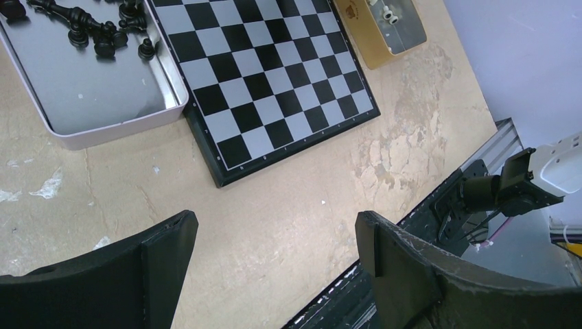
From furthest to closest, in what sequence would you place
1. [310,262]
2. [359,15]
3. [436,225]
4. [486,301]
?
1. [436,225]
2. [359,15]
3. [310,262]
4. [486,301]

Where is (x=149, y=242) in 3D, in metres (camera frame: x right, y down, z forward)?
(-0.049, 0.025, 0.098)

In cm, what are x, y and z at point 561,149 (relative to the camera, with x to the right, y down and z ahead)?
(35.5, -2.3, 38.9)

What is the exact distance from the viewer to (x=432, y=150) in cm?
54.5

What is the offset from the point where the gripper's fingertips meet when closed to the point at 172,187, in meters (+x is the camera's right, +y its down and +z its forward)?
(-0.121, -0.004, 0.161)

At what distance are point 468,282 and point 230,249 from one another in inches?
11.64

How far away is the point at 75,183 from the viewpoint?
0.876ft

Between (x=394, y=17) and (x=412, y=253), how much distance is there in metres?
0.471

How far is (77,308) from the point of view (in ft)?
0.217

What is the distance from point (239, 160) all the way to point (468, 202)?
0.431m

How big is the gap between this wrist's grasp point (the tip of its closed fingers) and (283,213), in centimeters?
22.4

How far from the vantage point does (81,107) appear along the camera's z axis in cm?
27.6

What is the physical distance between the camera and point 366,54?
478 millimetres

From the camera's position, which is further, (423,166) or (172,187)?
(423,166)

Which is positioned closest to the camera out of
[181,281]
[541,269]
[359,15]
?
[181,281]

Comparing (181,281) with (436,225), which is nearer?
(181,281)

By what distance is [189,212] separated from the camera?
0.140 meters

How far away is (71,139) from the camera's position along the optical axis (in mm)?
239

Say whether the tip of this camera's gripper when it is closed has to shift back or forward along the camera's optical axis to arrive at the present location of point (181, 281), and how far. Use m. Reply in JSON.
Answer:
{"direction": "back", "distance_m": 0.020}

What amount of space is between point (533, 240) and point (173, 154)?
0.779 m

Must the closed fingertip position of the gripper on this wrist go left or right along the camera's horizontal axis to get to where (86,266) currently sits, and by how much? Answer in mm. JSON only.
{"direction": "left", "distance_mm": 46}

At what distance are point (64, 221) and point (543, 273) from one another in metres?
0.886

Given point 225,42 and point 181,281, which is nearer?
point 181,281

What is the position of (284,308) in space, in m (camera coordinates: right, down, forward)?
(-0.013, 0.168, 0.350)

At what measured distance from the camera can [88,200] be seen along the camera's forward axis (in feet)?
0.888

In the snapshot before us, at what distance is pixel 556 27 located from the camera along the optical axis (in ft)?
1.870

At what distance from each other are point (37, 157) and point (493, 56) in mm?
834
